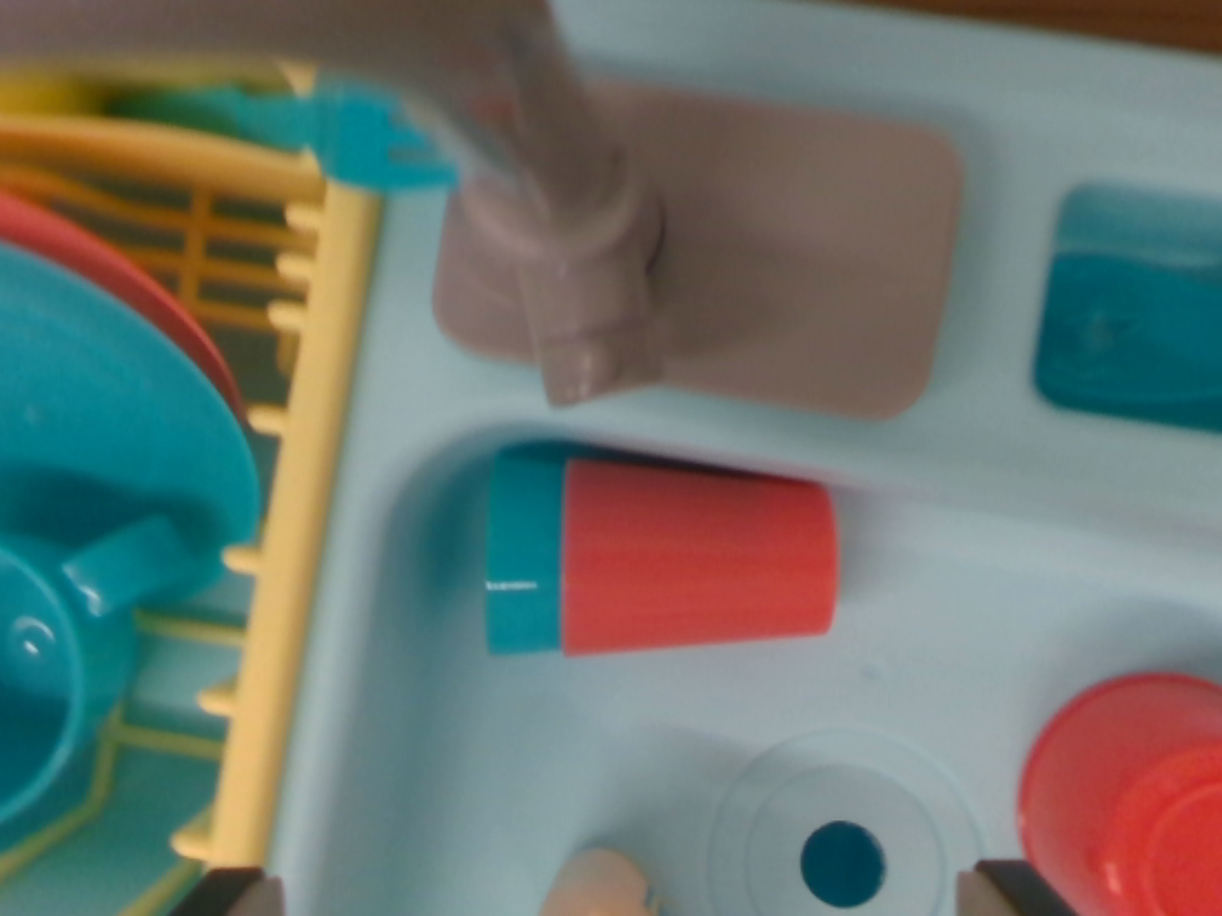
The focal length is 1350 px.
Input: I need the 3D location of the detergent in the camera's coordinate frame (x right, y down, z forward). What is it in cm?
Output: (0.8, 2.3, 26.3)
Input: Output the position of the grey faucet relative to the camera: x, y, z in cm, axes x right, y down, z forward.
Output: (-0.8, -2.8, 17.7)
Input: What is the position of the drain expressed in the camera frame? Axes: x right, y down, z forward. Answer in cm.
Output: (4.8, 9.2, 29.5)
